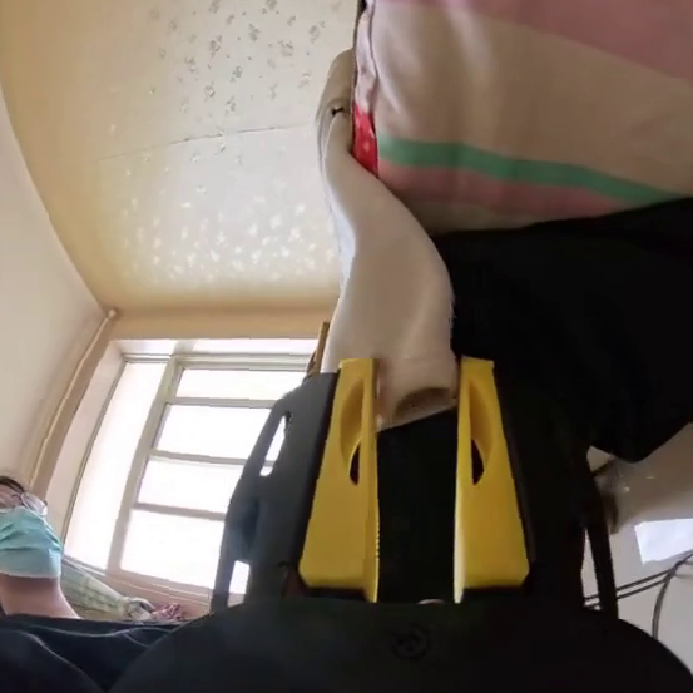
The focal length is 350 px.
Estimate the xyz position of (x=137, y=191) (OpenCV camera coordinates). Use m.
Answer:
(-1.451, -1.046, 2.085)

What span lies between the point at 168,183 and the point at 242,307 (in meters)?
1.16

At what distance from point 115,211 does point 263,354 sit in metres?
1.59

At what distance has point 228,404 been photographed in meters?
2.71

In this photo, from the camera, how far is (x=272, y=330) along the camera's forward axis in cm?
272.9

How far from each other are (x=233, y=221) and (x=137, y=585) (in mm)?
2463

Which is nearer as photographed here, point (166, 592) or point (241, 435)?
point (166, 592)

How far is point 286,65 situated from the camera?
4.850ft

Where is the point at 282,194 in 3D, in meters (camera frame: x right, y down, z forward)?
(-0.418, -0.935, 2.092)

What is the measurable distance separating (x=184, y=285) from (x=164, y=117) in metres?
1.35

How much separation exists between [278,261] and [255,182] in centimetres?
62.2

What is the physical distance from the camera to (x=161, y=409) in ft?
9.08

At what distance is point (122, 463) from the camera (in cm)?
248.3

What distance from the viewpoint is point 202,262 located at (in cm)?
255.0

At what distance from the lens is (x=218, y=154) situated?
1891mm

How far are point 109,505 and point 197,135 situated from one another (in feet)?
8.50

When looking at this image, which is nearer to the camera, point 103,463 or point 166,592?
point 166,592

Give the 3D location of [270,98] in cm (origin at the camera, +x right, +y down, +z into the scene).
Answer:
(-45.5, -131.1, 162.1)

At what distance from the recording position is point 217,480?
2.38m

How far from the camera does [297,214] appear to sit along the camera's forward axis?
219.1cm
